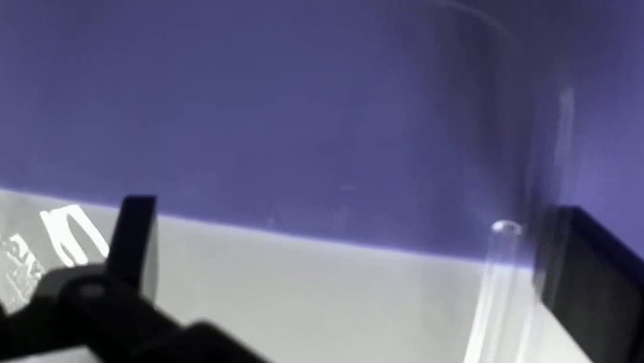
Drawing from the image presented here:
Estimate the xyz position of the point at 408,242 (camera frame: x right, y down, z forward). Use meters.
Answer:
(0.022, 0.016, 0.195)

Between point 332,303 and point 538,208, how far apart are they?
0.059m

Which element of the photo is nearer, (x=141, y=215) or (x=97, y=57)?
(x=141, y=215)

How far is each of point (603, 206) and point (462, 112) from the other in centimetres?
4.0

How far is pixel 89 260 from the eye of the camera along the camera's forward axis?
22.5 cm

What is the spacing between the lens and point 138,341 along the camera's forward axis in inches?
3.86

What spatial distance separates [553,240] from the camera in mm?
164

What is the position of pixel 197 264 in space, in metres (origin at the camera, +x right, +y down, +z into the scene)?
(-0.038, 0.025, 0.213)

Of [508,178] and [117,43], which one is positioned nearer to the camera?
[508,178]

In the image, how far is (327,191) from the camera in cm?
20.1

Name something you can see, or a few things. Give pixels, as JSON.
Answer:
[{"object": "clear lid", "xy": [254, 112]}]

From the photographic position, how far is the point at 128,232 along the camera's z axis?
134mm

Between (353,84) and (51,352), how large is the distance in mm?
117

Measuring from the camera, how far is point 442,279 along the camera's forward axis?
0.193 m

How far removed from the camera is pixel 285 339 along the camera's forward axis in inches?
8.08

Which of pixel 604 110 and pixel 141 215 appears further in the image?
pixel 604 110

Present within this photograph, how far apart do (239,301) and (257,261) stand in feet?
0.043

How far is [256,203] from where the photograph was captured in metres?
0.208
